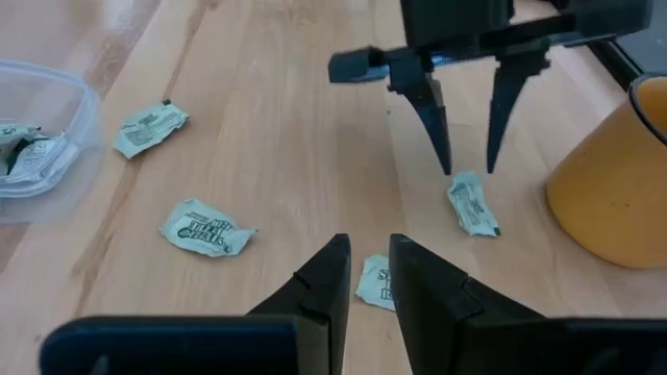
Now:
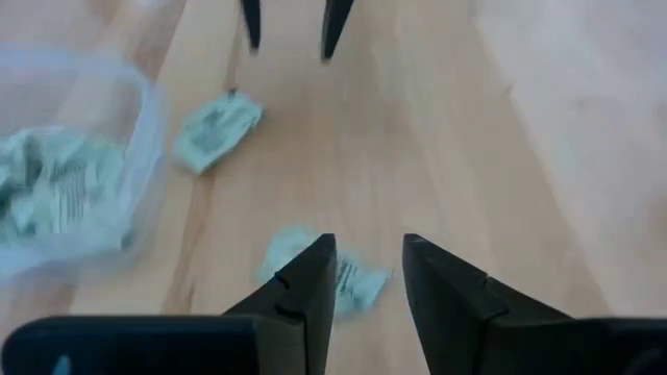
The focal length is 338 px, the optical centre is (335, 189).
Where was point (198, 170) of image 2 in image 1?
[129, 157]
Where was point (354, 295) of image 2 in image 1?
[225, 244]
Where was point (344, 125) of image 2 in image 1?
[249, 132]
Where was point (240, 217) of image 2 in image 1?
[155, 191]
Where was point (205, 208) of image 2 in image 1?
[131, 184]
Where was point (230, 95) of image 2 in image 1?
[165, 104]
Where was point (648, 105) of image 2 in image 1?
hidden
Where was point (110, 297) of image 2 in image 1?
[50, 238]
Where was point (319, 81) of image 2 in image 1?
[238, 98]
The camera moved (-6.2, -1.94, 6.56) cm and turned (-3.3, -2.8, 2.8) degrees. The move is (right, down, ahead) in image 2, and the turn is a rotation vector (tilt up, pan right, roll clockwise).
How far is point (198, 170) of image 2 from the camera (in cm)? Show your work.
In image 1: (129, 157)
Lens distortion: small
Corrected for the turn = (129, 157) rotated by (3.3, 2.8, -2.8) degrees = (148, 148)
Parallax in x = 148 - 198 = -50 px
Pixels from centre = 148 - 335 = -187 px
Depth = (focal length · move right - pixels from centre · move ahead) / parallax = (338 · (-6.2) - (-187) · 6.56) / (-50) = (-2095.6 - (-1226.72)) / (-50) = -868.88 / (-50) = 17.4 cm
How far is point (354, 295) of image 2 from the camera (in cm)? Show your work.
In image 1: (225, 244)
Lens distortion: small
Corrected for the turn = (225, 244) rotated by (3.3, 2.8, -2.8) degrees = (246, 228)
Parallax in x = 246 - 354 = -108 px
Pixels from centre = 246 - 335 = -89 px
Depth = (focal length · move right - pixels from centre · move ahead) / parallax = (338 · (-6.2) - (-89) · 6.56) / (-108) = (-2095.6 - (-583.84)) / (-108) = -1511.76 / (-108) = 14.0 cm
